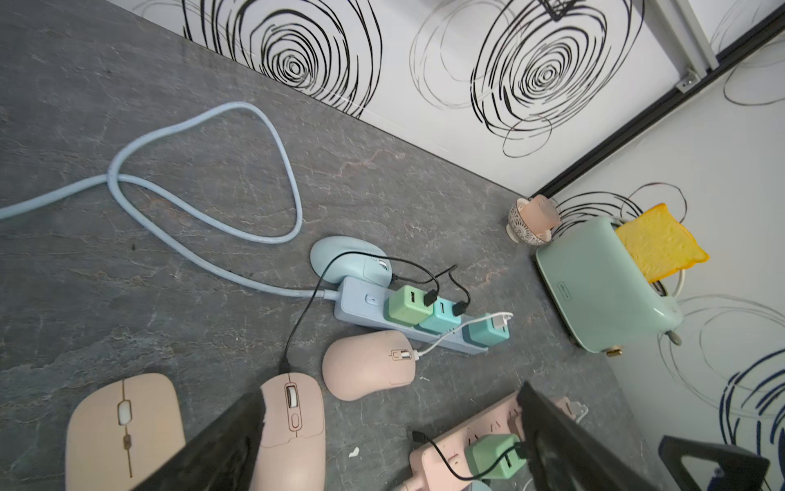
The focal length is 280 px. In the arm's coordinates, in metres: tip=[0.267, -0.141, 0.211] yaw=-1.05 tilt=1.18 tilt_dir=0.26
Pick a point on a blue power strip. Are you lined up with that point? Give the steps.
Blue power strip: at (361, 300)
Where the gripper would land if it went straight down: (260, 438)
Error right in the picture ≈ 0.071 m
Error up in the picture ≈ 0.126 m
Picture right, in the arm's axes = (cos(yaw), sin(yaw)) = (cos(-1.05), sin(-1.05)) = (0.498, -0.867)
Picture up, in the arm's axes = (-sin(yaw), cos(yaw)) = (0.867, 0.498)
Move = error right × picture right + error up × picture up = 0.071 × (0.498, -0.867) + 0.126 × (0.867, 0.498) = (0.145, 0.001) m
New position = tip + move = (0.267, -0.141) + (0.145, 0.001) = (0.412, -0.140) m
Length of the move = √(0.145² + 0.001²) = 0.145 m
Lined up (within 0.02 m)? 0.145 ≥ 0.02, so no
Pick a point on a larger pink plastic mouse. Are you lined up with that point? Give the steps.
Larger pink plastic mouse: at (369, 362)
Where the gripper would land if it went straight down: (260, 438)
Error right in the picture ≈ 0.081 m
Error up in the picture ≈ 0.062 m
Picture right, in the arm's axes = (cos(yaw), sin(yaw)) = (cos(-1.05), sin(-1.05)) = (0.498, -0.867)
Picture up, in the arm's axes = (-sin(yaw), cos(yaw)) = (0.867, 0.498)
Move = error right × picture right + error up × picture up = 0.081 × (0.498, -0.867) + 0.062 × (0.867, 0.498) = (0.094, -0.039) m
New position = tip + move = (0.267, -0.141) + (0.094, -0.039) = (0.361, -0.180) m
Length of the move = √(0.094² + (-0.039)²) = 0.102 m
Lined up (within 0.02 m)? 0.102 ≥ 0.02, so no
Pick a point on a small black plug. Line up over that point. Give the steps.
Small black plug: at (429, 299)
Where the gripper would land if it went straight down: (260, 438)
Error right in the picture ≈ 0.127 m
Error up in the picture ≈ 0.119 m
Picture right, in the arm's axes = (cos(yaw), sin(yaw)) = (cos(-1.05), sin(-1.05)) = (0.498, -0.867)
Picture up, in the arm's axes = (-sin(yaw), cos(yaw)) = (0.867, 0.498)
Move = error right × picture right + error up × picture up = 0.127 × (0.498, -0.867) + 0.119 × (0.867, 0.498) = (0.166, -0.051) m
New position = tip + move = (0.267, -0.141) + (0.166, -0.051) = (0.433, -0.192) m
Length of the move = √(0.166² + (-0.051)²) = 0.174 m
Lined up already (within 0.02 m)? 0.174 ≥ 0.02, so no
